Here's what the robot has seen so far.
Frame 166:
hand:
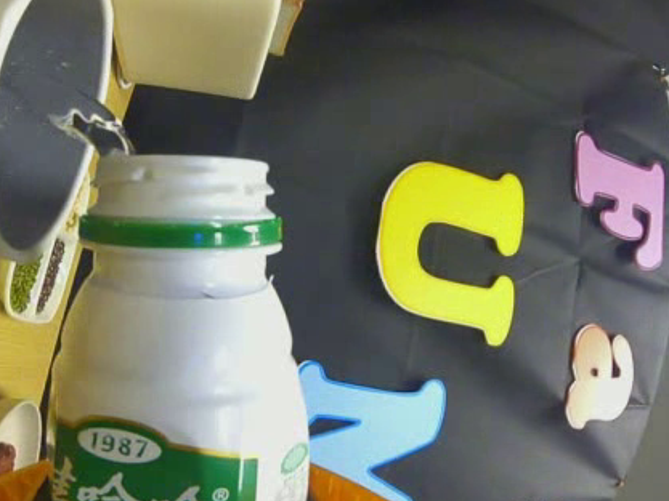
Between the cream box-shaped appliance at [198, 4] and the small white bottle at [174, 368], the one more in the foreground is the small white bottle.
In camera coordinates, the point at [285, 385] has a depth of 9.9 cm.
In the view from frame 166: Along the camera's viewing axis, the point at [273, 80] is 75.9 cm out.
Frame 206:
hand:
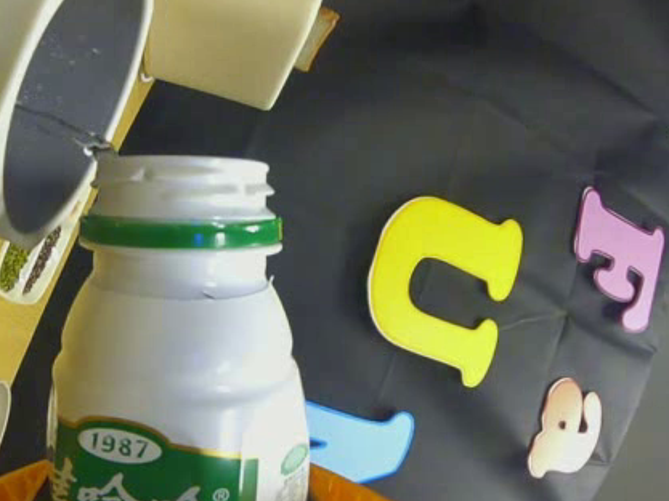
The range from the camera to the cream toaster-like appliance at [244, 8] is 38.7 cm.
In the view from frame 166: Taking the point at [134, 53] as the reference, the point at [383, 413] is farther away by 31.8 cm.
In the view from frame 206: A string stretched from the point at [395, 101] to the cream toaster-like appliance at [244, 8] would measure 47.1 cm.
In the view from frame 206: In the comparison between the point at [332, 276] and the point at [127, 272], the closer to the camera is the point at [127, 272].
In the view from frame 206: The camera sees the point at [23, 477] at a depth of 10.6 cm.
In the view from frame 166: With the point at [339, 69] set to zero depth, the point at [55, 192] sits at -67.8 cm.
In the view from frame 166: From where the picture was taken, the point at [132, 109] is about 69.0 cm away.
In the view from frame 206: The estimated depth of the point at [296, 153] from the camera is 76.2 cm.
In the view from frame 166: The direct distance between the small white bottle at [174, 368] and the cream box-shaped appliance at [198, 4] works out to 39.8 cm.
